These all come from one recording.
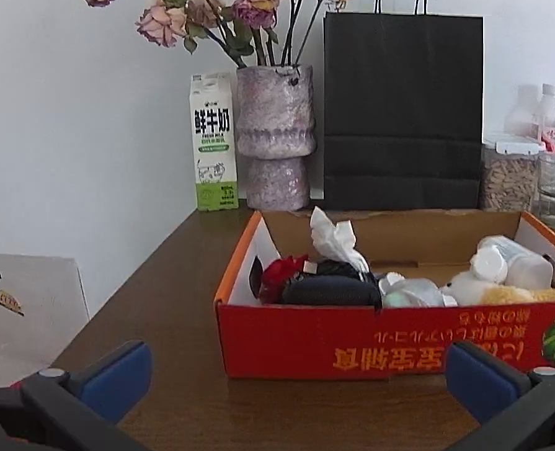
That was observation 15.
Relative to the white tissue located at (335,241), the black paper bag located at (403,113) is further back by 0.28 m.
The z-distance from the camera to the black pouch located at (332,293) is 0.33 m.
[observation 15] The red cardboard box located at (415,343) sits 0.33 m from the camera.
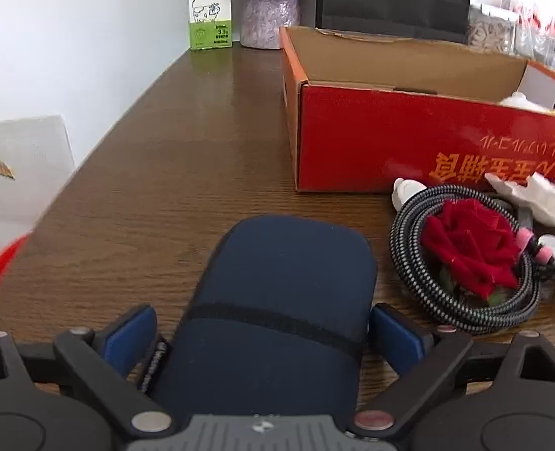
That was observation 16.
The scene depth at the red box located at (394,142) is 0.21 m.
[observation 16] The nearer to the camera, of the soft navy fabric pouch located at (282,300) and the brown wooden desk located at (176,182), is the soft navy fabric pouch.
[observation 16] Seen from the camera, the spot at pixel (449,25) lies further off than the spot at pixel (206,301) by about 0.40 m.
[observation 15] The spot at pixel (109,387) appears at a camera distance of 0.11 m.
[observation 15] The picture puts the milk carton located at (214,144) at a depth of 0.76 m.
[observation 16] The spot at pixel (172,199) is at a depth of 0.24 m.
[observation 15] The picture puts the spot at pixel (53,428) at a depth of 0.07 m.
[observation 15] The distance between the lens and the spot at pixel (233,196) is 0.80 m.
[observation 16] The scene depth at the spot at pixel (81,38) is 0.65 m.
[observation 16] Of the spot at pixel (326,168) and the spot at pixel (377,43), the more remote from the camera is the spot at pixel (377,43).
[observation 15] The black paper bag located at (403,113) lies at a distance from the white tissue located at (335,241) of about 0.36 m.
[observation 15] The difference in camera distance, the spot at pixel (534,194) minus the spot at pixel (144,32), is 0.10 m.
